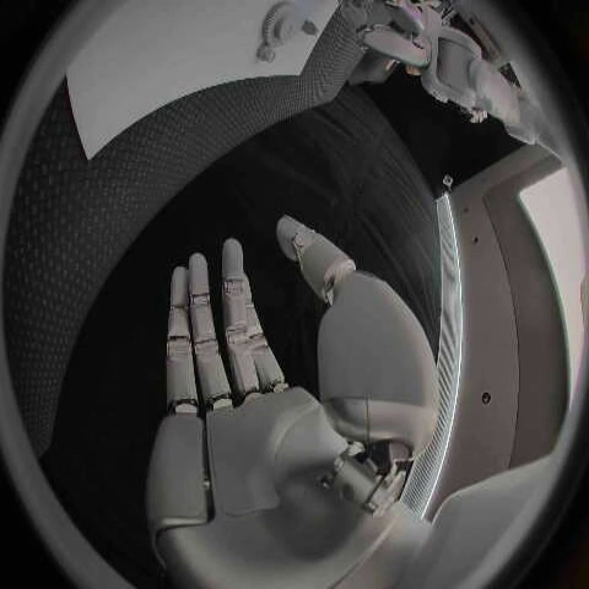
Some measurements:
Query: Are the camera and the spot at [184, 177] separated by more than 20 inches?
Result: no
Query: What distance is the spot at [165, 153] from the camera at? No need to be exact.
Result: 5 inches
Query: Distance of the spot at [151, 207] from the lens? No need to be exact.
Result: 7 inches
